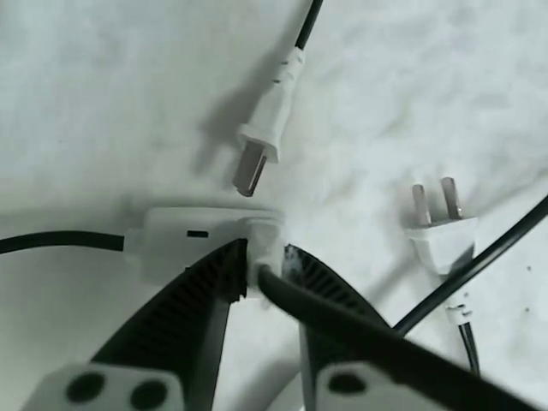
Where in the image do you see the white socket block, and how far from the camera (in millimetres)? x=175, y=244, 141 millimeters
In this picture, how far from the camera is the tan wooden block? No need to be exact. I can't tell, because I don't see any tan wooden block.
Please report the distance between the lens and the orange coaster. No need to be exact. I can't find the orange coaster in this picture.
